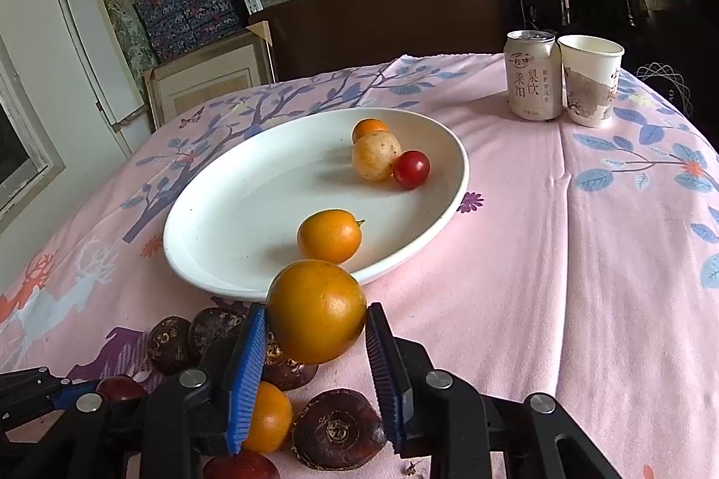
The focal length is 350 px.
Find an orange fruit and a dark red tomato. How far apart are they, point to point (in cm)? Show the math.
Orange fruit: at (316, 305), depth: about 11.2 cm
Dark red tomato: at (412, 168), depth: about 26.3 cm
Offset across the image: about 10.1 cm
Depth offset = 26.3 - 11.2 = 15.1 cm
Straight-line distance = sqrt(offset across the image^2 + depth offset^2) = sqrt(10.1^2 + 15.1^2) = 18.2 cm
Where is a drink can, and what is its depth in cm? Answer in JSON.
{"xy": [530, 54], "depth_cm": 27.2}
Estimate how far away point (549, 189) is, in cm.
23.3
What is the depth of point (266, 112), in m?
0.543
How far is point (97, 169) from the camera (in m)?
1.274
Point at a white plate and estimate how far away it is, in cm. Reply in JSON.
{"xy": [236, 217], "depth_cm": 32.1}
